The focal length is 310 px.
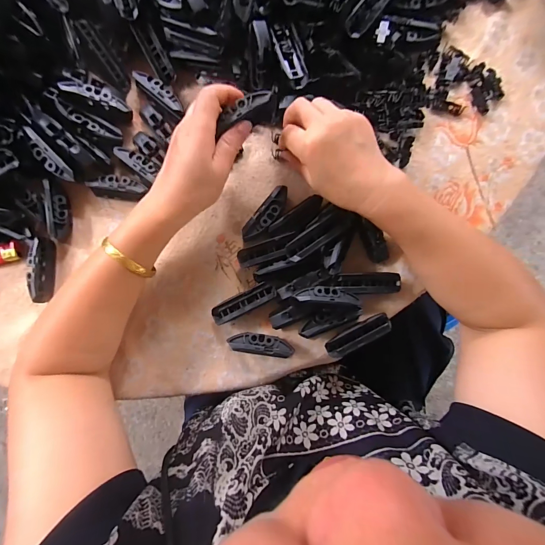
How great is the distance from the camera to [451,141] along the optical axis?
1.157 ft

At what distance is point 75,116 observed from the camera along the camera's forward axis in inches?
12.76

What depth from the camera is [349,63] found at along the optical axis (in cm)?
33.0

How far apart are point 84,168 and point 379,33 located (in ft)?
1.123

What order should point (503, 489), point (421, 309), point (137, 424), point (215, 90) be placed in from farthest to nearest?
point (137, 424)
point (421, 309)
point (215, 90)
point (503, 489)

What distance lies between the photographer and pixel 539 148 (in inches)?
13.62

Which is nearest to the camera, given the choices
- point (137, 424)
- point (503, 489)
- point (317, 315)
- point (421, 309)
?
point (503, 489)

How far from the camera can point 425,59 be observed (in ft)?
1.168

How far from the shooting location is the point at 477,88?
0.348 m

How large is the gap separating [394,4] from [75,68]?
0.342m

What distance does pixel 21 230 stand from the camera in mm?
326

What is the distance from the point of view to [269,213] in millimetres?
331

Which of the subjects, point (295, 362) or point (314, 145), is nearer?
point (314, 145)

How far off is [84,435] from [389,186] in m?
0.330

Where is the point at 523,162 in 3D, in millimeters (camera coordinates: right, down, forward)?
(271, -117, 347)

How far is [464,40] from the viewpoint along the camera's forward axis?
0.353 meters

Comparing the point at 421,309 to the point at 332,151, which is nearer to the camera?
the point at 332,151

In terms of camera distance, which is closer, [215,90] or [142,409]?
[215,90]

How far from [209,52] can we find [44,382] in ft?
1.172

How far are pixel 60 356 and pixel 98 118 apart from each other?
25.1cm

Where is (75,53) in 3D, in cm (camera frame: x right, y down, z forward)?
(-20.7, -22.8, 32.7)

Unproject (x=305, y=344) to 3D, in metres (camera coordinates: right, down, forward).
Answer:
(0.035, 0.082, 0.337)

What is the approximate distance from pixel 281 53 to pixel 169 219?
19.9 centimetres
